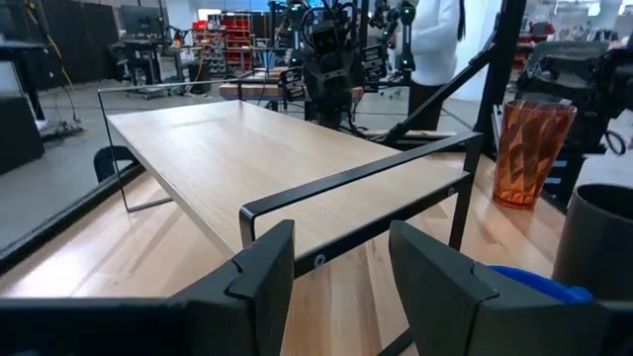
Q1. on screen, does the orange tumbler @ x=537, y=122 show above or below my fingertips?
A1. The orange tumbler @ x=537, y=122 appears above the fingertips in the photo.

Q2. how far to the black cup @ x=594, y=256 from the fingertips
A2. About 25.0 cm straight-line.

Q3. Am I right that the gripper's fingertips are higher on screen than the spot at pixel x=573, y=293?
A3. Yes.

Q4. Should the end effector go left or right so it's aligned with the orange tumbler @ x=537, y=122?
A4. I'm going with right.

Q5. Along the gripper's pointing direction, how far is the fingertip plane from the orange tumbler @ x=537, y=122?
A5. The orange tumbler @ x=537, y=122 is 34.2 cm ahead.

